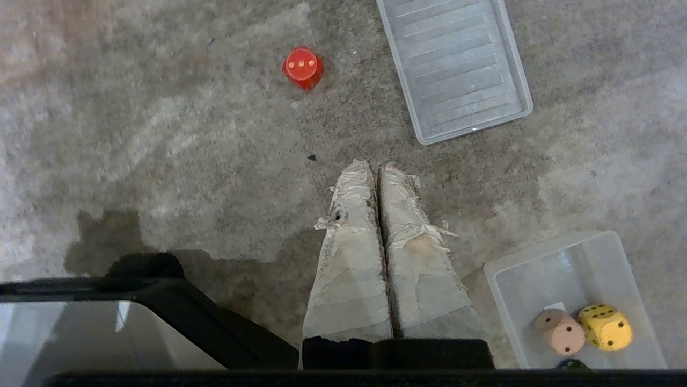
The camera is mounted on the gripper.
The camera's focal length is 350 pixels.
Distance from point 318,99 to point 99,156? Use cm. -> About 38.3 cm.
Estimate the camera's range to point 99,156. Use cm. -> About 58.0 cm.
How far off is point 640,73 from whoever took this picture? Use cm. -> About 52.0 cm.
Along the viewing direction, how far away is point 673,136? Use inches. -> About 20.4 in.
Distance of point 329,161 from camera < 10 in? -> No.
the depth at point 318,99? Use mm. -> About 553 mm.
